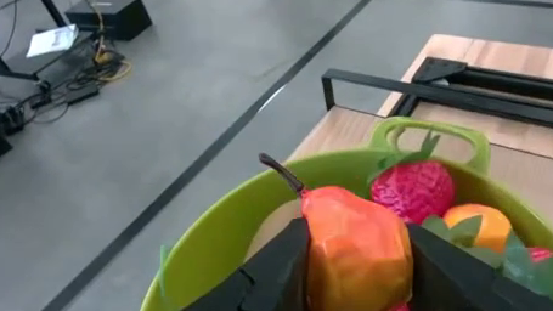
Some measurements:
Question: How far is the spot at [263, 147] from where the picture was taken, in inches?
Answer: About 75.5 inches.

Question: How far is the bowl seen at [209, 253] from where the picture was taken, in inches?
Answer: About 7.1 inches.

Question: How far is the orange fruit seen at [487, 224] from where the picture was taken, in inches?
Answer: About 5.4 inches.

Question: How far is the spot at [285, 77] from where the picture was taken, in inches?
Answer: About 91.2 inches.

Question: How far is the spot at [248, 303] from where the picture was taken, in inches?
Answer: About 2.5 inches.

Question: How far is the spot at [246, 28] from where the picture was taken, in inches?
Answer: About 113.4 inches.

